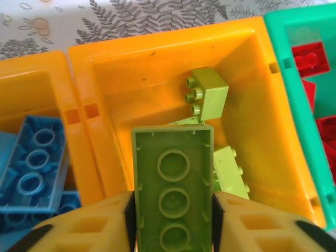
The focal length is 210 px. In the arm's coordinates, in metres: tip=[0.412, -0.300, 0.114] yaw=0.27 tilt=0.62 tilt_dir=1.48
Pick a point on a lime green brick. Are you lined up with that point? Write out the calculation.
Lime green brick: at (173, 173)
Where the gripper would land if lowered straight down: (173, 201)
Offset right in the image ~ -0.002 m
Offset up in the image ~ 0.013 m
Image right, in the arm's axes = (cos(yaw), sin(yaw)) = (cos(0.27), sin(0.27)) = (0.964, 0.267)
Image up, in the arm's axes = (-sin(yaw), cos(yaw)) = (-0.267, 0.964)
Move = offset right * image right + offset up * image up = -0.002 * (0.964, 0.267) + 0.013 * (-0.267, 0.964) = (-0.005, 0.012) m
New position = tip + move = (0.412, -0.300) + (-0.005, 0.012) = (0.407, -0.288) m
Length of the move = sqrt((-0.005)**2 + 0.012**2) = 0.013 m
Lined up (within 0.02 m)? 0.013 < 0.02, so yes
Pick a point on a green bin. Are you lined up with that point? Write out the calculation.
Green bin: at (286, 31)
Where the gripper would land if lowered straight down: (173, 201)
Offset right in the image ~ 0.079 m
Offset up in the image ~ 0.098 m
Image right, in the arm's axes = (cos(yaw), sin(yaw)) = (cos(0.27), sin(0.27)) = (0.964, 0.267)
Image up, in the arm's axes = (-sin(yaw), cos(yaw)) = (-0.267, 0.964)
Move = offset right * image right + offset up * image up = 0.079 * (0.964, 0.267) + 0.098 * (-0.267, 0.964) = (0.050, 0.116) m
New position = tip + move = (0.412, -0.300) + (0.050, 0.116) = (0.462, -0.184) m
Length of the move = sqrt(0.050**2 + 0.116**2) = 0.126 m
Lined up (within 0.02 m)? 0.126 >= 0.02, so no
